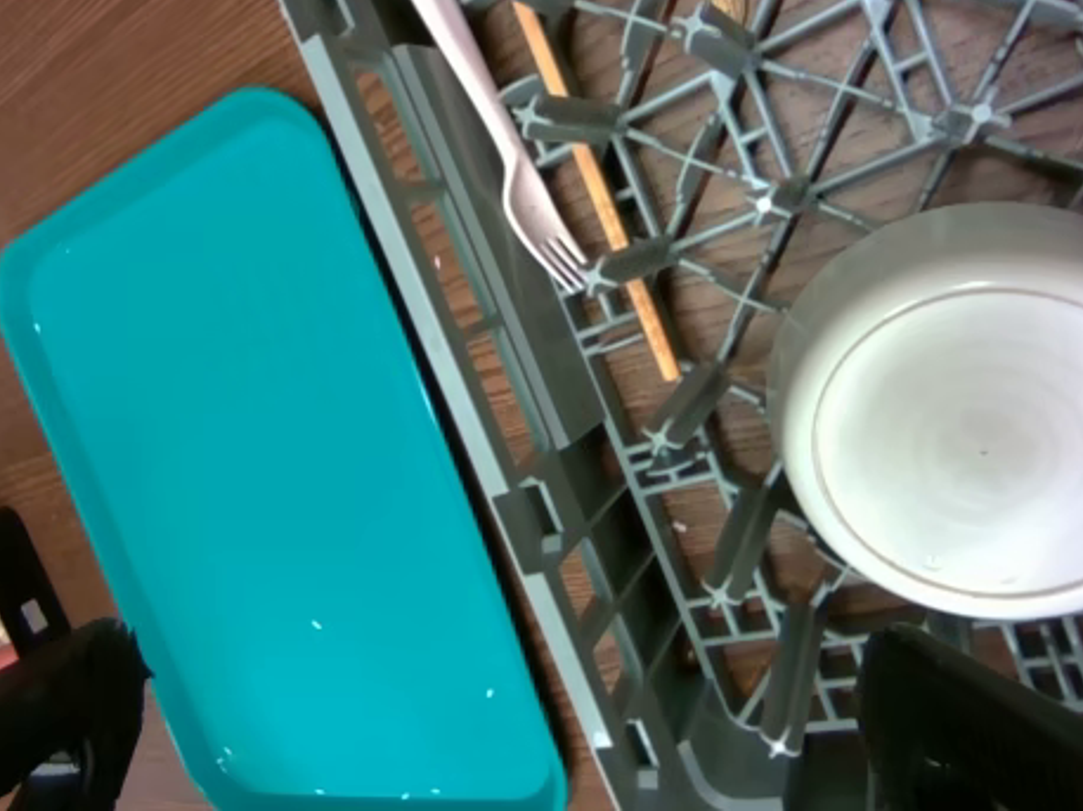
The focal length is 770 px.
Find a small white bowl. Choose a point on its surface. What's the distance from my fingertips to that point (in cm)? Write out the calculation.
Where the fingertips would meet: at (498, 664), depth ≈ 9.5 cm
Small white bowl: at (1003, 417), depth ≈ 18.7 cm
Forward = object depth - fingertip depth = 18.7 - 9.5 = 9.2 cm
Right of the fingertips ≈ 12.4 cm
Down from the fingertips ≈ -2.6 cm
Distance = sqrt(forward^2 + right^2 + down^2) = sqrt(9.2^2 + 12.4^2 + (-2.6)^2) = 15.7 cm
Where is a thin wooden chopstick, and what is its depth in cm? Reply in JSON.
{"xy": [530, 20], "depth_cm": 27.8}
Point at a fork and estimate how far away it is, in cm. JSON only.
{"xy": [535, 218], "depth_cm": 30.3}
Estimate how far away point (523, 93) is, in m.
0.29
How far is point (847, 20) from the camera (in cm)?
25.5
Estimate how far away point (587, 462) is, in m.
0.31
